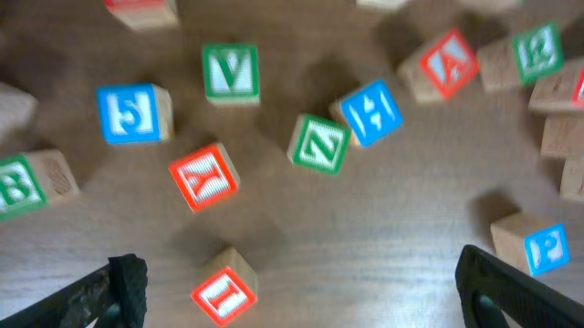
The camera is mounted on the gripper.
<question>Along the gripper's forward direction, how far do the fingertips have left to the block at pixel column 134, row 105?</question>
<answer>About 3.5in.</answer>
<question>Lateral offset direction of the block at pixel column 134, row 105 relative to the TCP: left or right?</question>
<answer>Left.</answer>
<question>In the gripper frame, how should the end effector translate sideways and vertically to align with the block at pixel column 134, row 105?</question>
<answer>Left 3.4in; up 1.2in.</answer>
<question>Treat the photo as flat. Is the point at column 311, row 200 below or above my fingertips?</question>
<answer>Above.</answer>
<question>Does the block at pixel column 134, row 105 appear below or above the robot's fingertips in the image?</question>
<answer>Above.</answer>
